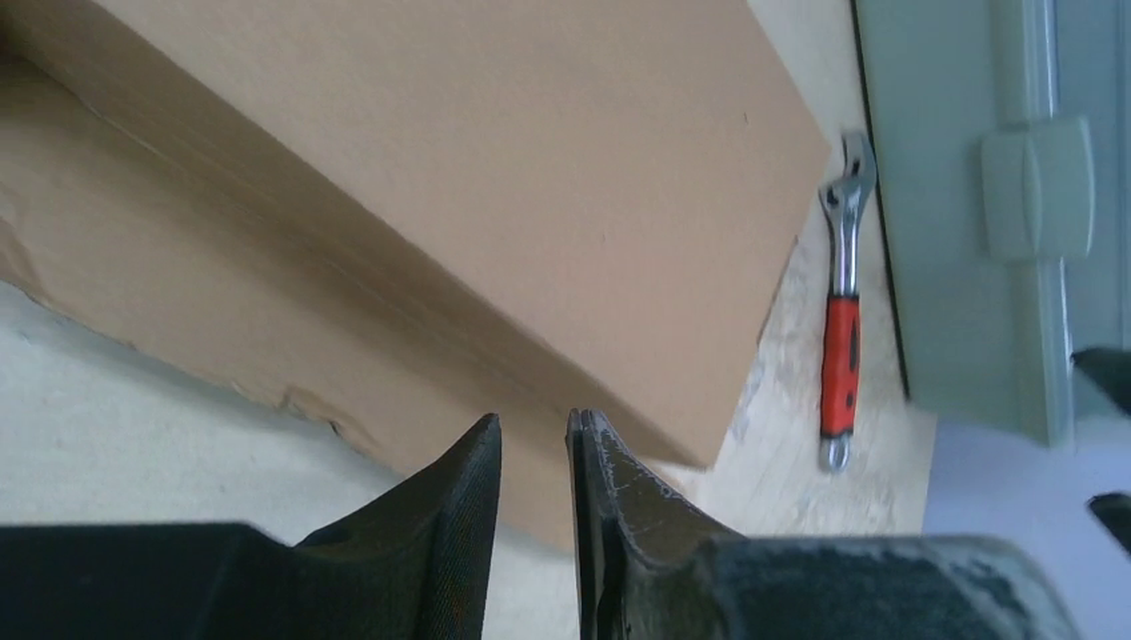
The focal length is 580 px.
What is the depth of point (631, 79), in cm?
20.2
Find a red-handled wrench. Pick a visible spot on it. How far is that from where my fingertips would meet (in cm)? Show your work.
Where the fingertips would meet: pixel (543, 419), depth ≈ 14.8 cm
Red-handled wrench: pixel (846, 192), depth ≈ 40.8 cm
Forward = object depth − fingertip depth = 40.8 − 14.8 = 26.0 cm
Right of the fingertips ≈ 20.3 cm
Down from the fingertips ≈ -11.9 cm
Straight-line distance = √(forward² + right² + down²) = √(26.0² + 20.3² + (-11.9)²) = 35.1 cm
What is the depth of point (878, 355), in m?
0.486
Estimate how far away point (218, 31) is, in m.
0.122
